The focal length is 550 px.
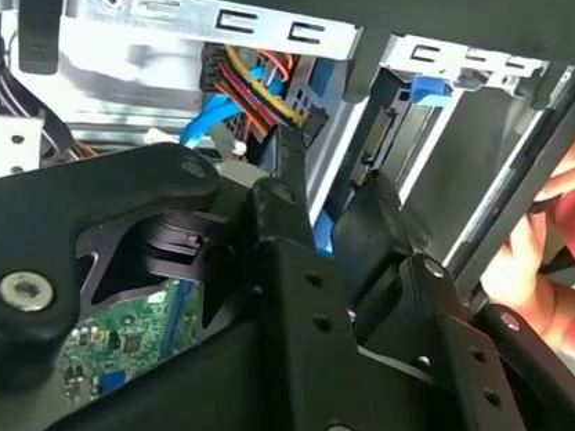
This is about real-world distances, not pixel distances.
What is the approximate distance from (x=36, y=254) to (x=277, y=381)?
3.7 centimetres

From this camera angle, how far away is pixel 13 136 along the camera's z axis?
0.147 metres

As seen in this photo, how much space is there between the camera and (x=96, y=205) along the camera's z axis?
0.295ft

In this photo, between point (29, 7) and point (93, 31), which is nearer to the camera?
point (29, 7)

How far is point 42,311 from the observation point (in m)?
0.068

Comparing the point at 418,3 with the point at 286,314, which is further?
the point at 418,3

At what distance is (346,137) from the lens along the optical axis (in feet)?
0.728

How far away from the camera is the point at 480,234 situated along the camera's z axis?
10.59 inches

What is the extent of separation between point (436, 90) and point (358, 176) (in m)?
0.048

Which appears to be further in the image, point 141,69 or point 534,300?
point 534,300

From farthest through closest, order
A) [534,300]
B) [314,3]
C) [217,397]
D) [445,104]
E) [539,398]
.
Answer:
[534,300] > [445,104] > [314,3] > [539,398] > [217,397]

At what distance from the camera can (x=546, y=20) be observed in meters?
0.188

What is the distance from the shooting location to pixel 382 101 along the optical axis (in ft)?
0.704

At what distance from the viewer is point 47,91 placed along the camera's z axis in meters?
0.311

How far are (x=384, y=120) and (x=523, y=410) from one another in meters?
0.133

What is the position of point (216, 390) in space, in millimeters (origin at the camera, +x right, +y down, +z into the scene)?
(-10, 23, 74)

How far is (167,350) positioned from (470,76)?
350 millimetres

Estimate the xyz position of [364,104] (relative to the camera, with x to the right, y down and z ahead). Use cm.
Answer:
(3.0, -4.3, 21.2)

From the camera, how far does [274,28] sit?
15.2 cm

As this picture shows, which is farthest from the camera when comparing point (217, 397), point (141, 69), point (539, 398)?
point (141, 69)

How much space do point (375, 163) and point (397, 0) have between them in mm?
83

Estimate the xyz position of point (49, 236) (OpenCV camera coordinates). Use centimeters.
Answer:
(-3.4, 0.3, 7.9)

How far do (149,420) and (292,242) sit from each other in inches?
1.71
